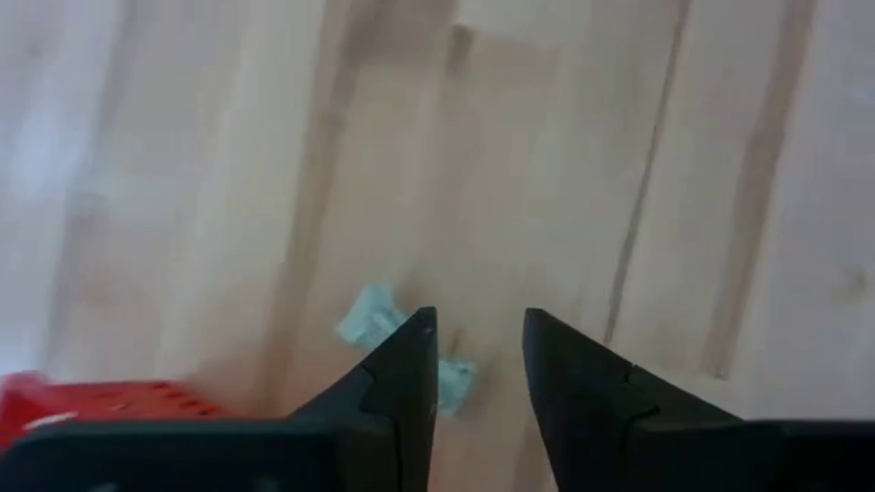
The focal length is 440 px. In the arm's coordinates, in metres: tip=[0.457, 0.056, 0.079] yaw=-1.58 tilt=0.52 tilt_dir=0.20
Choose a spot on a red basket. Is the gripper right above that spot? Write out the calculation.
Red basket: pixel (37, 402)
Spot straight below the gripper: (487, 324)
Offset right in the image: about -0.130 m
Offset up in the image: about -0.022 m
Image right, in the arm's axes = (cos(yaw), sin(yaw)) = (cos(-1.58), sin(-1.58)) = (-0.009, -1.000)
Image up, in the arm's axes = (-sin(yaw), cos(yaw)) = (1.000, -0.009)
Move = offset right * image right + offset up * image up = -0.130 * (-0.009, -1.000) + (-0.022) * (1.000, -0.009) = (-0.021, 0.130) m
New position = tip + move = (0.457, 0.056) + (-0.021, 0.130) = (0.436, 0.186) m
Distance to move = sqrt((-0.021)^2 + 0.130^2) = 0.132 m
Lined up (within 0.02 m)? 0.132 >= 0.02, so no
